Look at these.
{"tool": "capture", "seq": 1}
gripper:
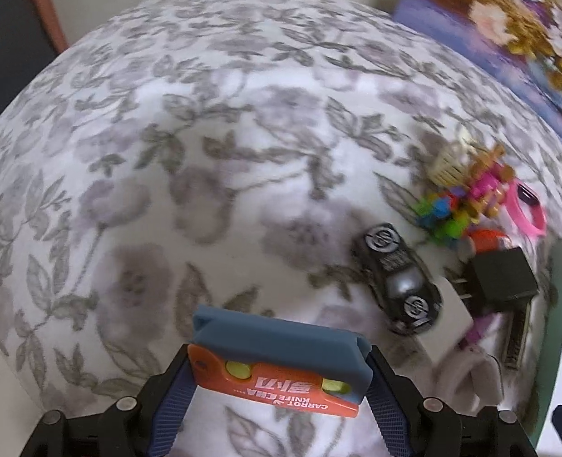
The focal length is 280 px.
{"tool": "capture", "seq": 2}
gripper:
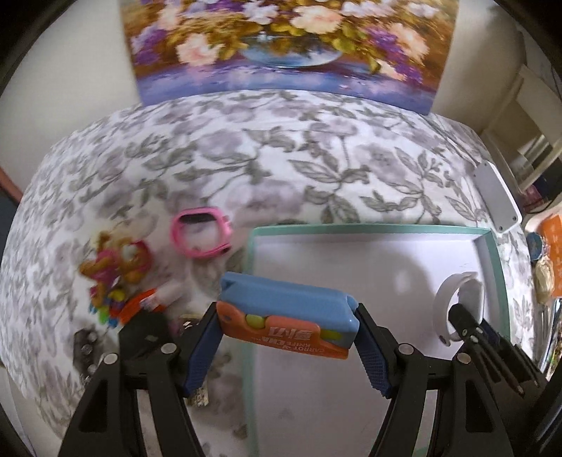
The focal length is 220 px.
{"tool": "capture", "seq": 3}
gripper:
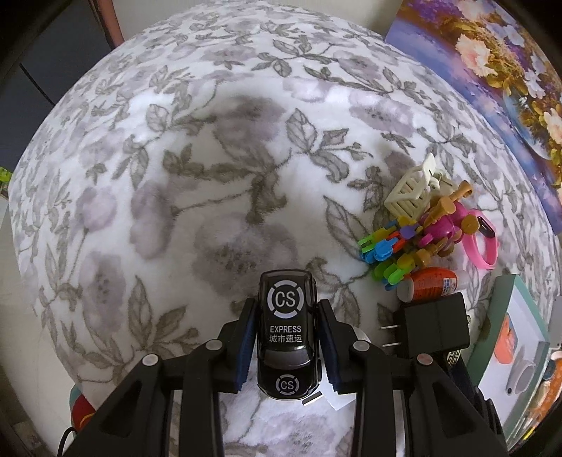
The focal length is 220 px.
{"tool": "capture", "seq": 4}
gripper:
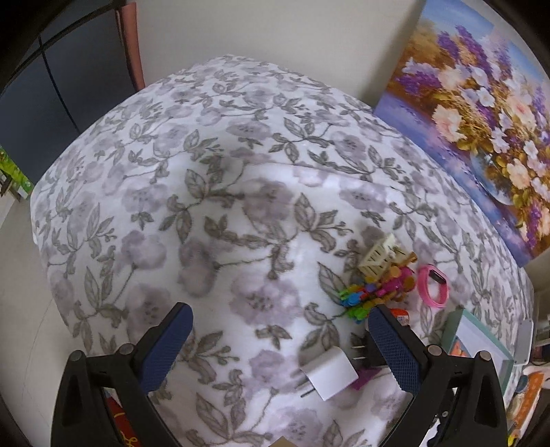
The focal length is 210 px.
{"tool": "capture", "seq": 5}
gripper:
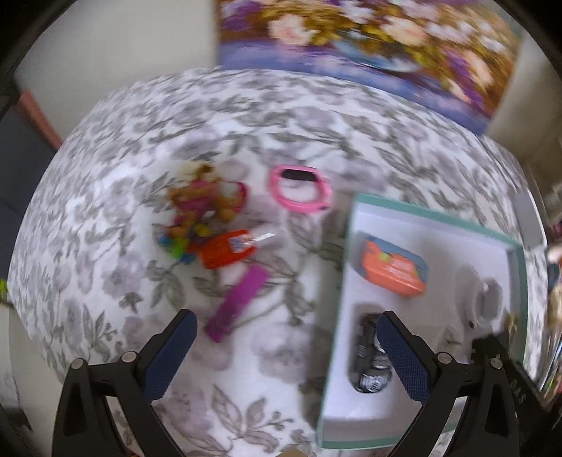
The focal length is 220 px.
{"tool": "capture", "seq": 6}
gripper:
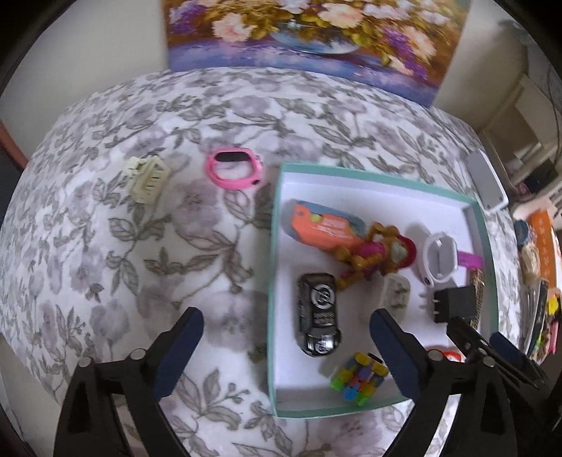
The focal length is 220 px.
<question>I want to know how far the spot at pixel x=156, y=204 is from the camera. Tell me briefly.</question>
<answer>Maybe 21.2 centimeters.</answer>
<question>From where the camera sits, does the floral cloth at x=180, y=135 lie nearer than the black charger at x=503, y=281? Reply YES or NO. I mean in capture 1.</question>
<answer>NO</answer>
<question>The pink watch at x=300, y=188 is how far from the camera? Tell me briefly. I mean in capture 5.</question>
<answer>Roughly 22.5 centimeters from the viewpoint.</answer>
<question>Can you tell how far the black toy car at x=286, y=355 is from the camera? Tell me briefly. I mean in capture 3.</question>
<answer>Roughly 8.7 centimeters.</answer>
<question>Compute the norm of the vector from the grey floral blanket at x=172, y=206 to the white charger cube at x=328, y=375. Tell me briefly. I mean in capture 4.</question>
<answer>approx 25.5 centimeters</answer>
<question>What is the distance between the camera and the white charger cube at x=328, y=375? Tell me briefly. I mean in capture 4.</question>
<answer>16.2 centimeters from the camera.</answer>
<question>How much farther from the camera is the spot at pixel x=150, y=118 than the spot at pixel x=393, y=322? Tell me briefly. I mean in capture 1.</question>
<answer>9.3 centimeters.</answer>
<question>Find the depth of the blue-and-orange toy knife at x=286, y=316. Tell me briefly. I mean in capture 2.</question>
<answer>I'd say 8.9 centimeters.</answer>
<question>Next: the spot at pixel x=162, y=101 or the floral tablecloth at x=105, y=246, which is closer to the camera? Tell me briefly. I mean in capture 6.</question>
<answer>Going with the floral tablecloth at x=105, y=246.</answer>
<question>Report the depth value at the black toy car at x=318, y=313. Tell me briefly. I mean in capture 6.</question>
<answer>About 16.0 centimeters from the camera.</answer>
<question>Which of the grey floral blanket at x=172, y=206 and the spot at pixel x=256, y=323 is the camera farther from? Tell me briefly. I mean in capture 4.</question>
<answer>The grey floral blanket at x=172, y=206, it's more distant.</answer>
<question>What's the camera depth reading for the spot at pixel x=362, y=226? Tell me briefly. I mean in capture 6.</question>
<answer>19.6 centimeters from the camera.</answer>
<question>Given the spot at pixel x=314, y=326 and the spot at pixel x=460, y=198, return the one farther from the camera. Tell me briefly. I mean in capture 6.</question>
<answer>It would be the spot at pixel x=460, y=198.</answer>
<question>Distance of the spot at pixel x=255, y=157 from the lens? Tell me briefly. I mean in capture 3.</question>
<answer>I'd estimate 15.5 centimeters.</answer>
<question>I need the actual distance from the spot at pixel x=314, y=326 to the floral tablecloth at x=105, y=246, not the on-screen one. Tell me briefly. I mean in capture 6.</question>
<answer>Around 24.5 centimeters, point to point.</answer>
